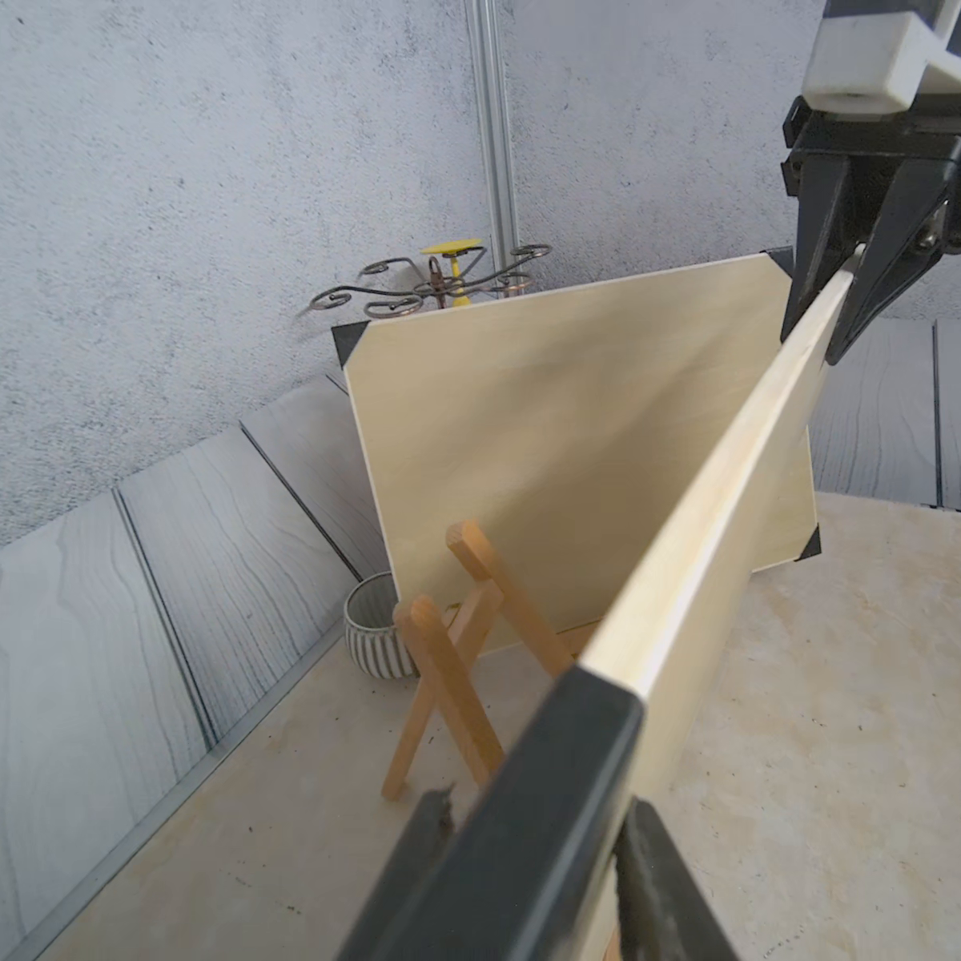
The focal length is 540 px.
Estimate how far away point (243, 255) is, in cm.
50.8
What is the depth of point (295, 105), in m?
0.534
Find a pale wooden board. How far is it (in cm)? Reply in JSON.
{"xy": [74, 735], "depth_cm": 41.6}
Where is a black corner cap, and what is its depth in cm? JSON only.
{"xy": [346, 335], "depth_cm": 44.9}
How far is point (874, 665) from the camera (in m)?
0.508
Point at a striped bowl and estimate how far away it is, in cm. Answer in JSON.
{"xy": [378, 652], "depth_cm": 52.3}
